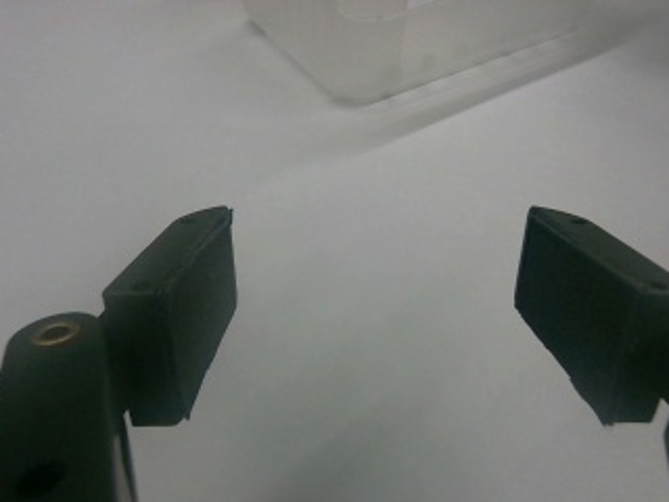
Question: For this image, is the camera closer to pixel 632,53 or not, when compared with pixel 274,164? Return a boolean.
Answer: false

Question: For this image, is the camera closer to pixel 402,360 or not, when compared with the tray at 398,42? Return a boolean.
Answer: true

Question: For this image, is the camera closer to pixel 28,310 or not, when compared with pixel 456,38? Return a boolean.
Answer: true

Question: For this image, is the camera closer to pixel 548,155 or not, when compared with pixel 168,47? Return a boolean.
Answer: true

